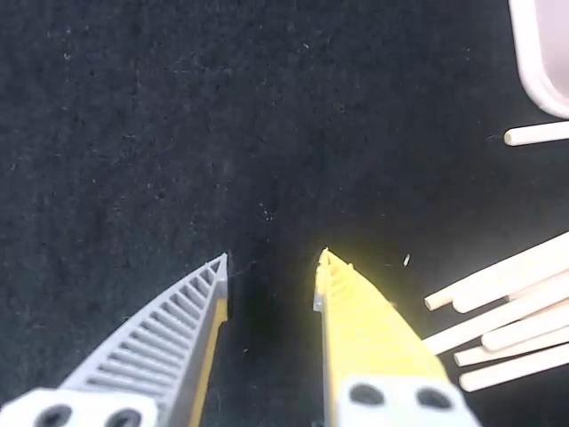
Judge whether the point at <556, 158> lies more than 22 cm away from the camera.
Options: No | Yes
No
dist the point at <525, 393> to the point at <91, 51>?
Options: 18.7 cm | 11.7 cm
18.7 cm
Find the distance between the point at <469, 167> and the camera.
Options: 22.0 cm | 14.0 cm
14.0 cm
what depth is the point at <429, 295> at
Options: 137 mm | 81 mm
137 mm
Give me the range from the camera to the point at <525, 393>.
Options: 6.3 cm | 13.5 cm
13.5 cm
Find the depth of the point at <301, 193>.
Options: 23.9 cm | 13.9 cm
13.9 cm
